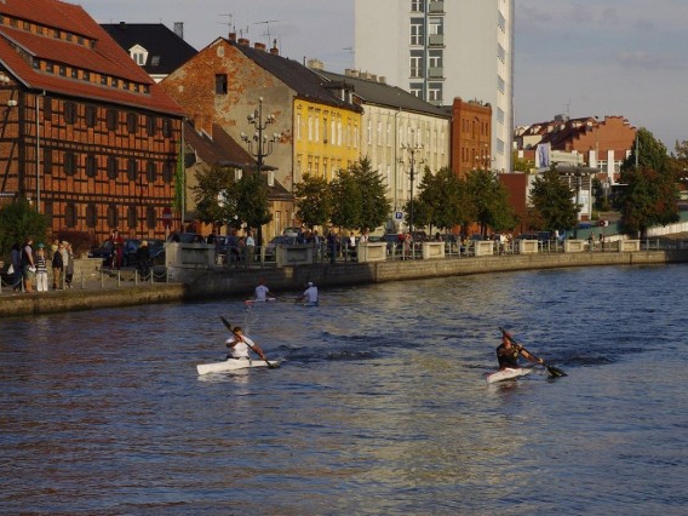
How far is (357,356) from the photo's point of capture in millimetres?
47030

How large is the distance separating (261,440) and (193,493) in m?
5.19

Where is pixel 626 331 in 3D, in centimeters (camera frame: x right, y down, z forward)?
(980, 254, 5779)

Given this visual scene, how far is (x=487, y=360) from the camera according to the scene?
4656 centimetres

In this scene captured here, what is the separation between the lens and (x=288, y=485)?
87.9 feet

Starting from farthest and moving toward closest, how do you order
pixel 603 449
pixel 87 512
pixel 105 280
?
pixel 105 280, pixel 603 449, pixel 87 512

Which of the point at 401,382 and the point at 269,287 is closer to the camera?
the point at 401,382

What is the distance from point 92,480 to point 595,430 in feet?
35.2

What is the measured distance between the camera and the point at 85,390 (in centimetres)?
3803

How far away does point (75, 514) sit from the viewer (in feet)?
80.5

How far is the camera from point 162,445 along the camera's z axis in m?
30.5

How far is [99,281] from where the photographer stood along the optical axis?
64905 millimetres

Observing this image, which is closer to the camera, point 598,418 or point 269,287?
point 598,418

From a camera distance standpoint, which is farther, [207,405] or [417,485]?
[207,405]

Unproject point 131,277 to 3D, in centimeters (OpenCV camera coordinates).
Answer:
(-853, 80, 6708)

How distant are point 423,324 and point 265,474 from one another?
31.5 meters

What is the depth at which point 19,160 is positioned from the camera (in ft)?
262

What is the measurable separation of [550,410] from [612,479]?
27.1 ft

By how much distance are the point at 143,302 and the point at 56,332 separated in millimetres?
11694

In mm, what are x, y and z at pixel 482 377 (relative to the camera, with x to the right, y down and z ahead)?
(3505, 3015, 42156)

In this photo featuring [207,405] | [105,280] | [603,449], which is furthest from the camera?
[105,280]

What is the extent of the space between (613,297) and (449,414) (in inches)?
1757

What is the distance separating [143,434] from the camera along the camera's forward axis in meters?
31.7
